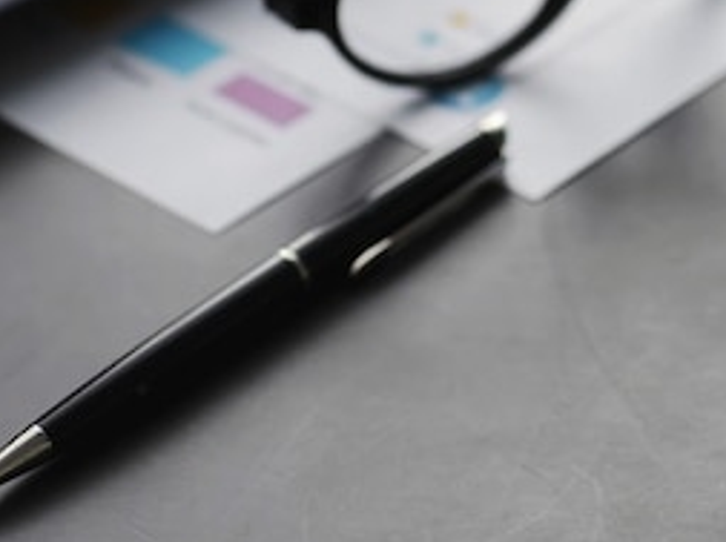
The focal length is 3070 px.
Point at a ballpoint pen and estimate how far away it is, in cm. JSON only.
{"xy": [256, 302], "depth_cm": 57.5}
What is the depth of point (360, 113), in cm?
62.7
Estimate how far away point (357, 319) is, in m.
0.584
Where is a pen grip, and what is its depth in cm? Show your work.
Location: (182, 354)
Opposite edges: (53, 437), (302, 273)
Size in the image = √((302 - 53)² + (437 - 273)²) = 298 px
Physical size ≈ 5.5 cm
Distance = focal length × physical size / size in the image = 3070 × 5.5 / 298 = 56.7 cm
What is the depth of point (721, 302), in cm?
58.7
